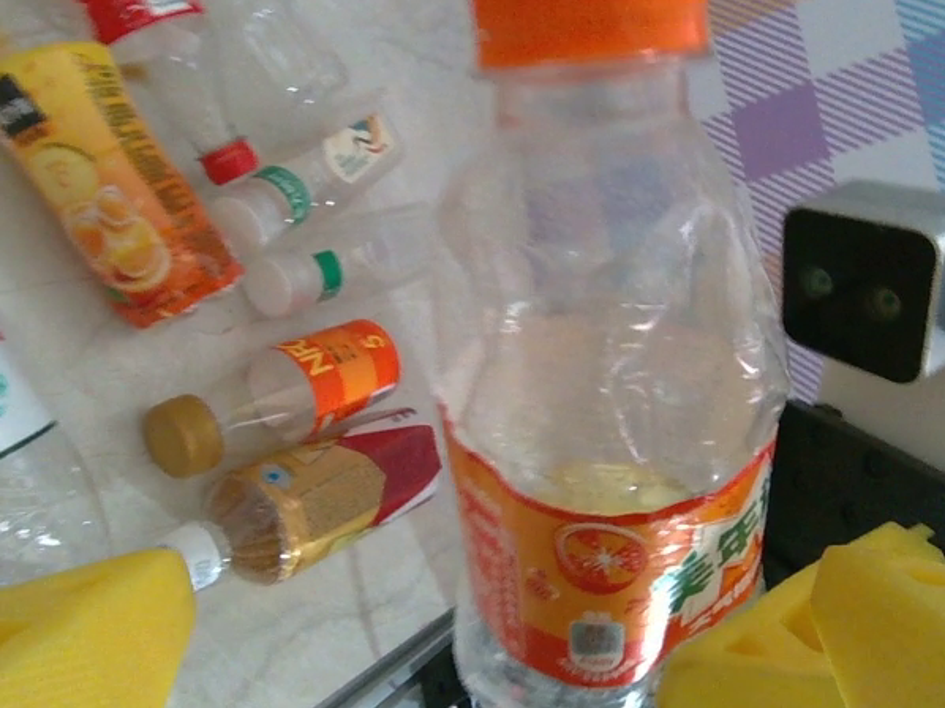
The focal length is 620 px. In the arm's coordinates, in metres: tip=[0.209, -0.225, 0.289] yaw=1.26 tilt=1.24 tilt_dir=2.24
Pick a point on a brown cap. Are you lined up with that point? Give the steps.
Brown cap: at (184, 440)
Going straight down, the gripper lands at: (501, 581)
Gap right in the image ≈ 0.082 m (measured in the arm's xy plane; from this camera angle, the point appears left of the landing spot)
Gap up in the image ≈ 0.080 m
Image right, in the arm's axes = (cos(yaw), sin(yaw)) = (cos(1.26), sin(1.26)) = (0.306, 0.952)
Image up, in the arm's axes = (-sin(yaw), cos(yaw)) = (-0.952, 0.306)
Move = gap right × image right + gap up × image up = 0.082 × (0.306, 0.952) + 0.080 × (-0.952, 0.306) = (-0.051, 0.103) m
Target = tip + move = (0.209, -0.225) + (-0.051, 0.103) = (0.158, -0.122) m
Distance to move = √((-0.051)² + 0.103²) = 0.115 m
Lined up (within 0.02 m)? 0.115 ≥ 0.02, so no
